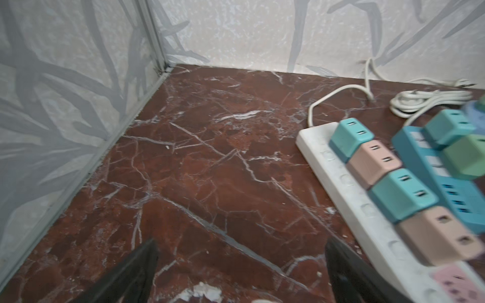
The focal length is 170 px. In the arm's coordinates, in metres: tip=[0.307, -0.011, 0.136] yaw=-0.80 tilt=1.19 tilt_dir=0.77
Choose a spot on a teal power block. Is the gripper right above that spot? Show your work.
Teal power block: pixel (352, 134)
Spot straight below the gripper: (239, 281)
Gap right in the image ~ 0.150 m
Gap up in the image ~ 0.137 m
Image right, in the arm's axes = (cos(yaw), sin(yaw)) = (cos(-0.80), sin(-0.80)) = (0.697, -0.717)
Image up, in the arm's axes = (-sin(yaw), cos(yaw)) = (0.717, 0.697)
Move = gap right * image right + gap up * image up = 0.150 * (0.697, -0.717) + 0.137 * (0.717, 0.697) = (0.203, -0.012) m
New position = tip + move = (0.307, -0.011) + (0.203, -0.012) = (0.510, -0.023) m
Length of the move = sqrt(0.203**2 + (-0.012)**2) = 0.203 m
Lined up (within 0.02 m)? 0.203 >= 0.02, so no
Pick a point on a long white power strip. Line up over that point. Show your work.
Long white power strip: pixel (394, 262)
Spot straight below the gripper: (239, 281)
Gap right in the image ~ 0.160 m
Gap up in the image ~ 0.009 m
Image right, in the arm's axes = (cos(yaw), sin(yaw)) = (cos(-0.80), sin(-0.80)) = (0.697, -0.717)
Image up, in the arm's axes = (-sin(yaw), cos(yaw)) = (0.717, 0.697)
Move = gap right * image right + gap up * image up = 0.160 * (0.697, -0.717) + 0.009 * (0.717, 0.697) = (0.118, -0.108) m
New position = tip + move = (0.307, -0.011) + (0.118, -0.108) = (0.425, -0.119) m
Length of the move = sqrt(0.118**2 + (-0.108)**2) = 0.160 m
Lined up before the move (within 0.02 m)? 0.160 >= 0.02, so no
